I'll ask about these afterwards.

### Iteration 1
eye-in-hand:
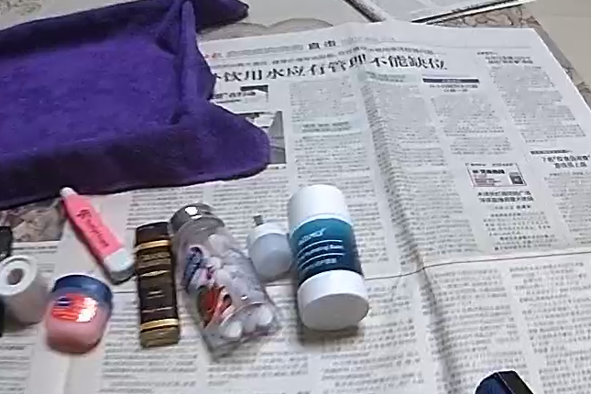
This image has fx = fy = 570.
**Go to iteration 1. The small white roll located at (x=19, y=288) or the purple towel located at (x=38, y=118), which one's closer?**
The small white roll.


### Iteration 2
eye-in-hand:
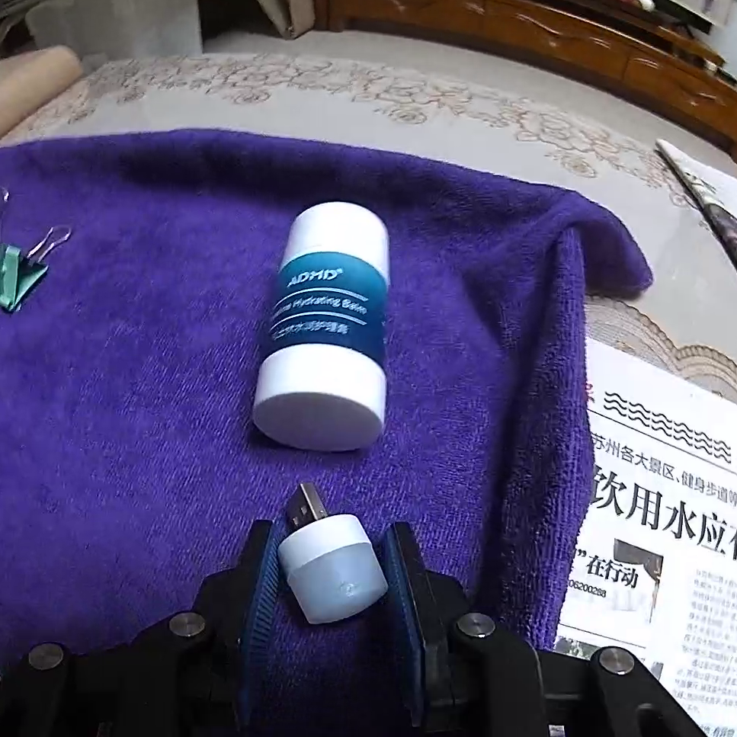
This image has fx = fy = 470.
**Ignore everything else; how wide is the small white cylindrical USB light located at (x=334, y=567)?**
2.2 centimetres.

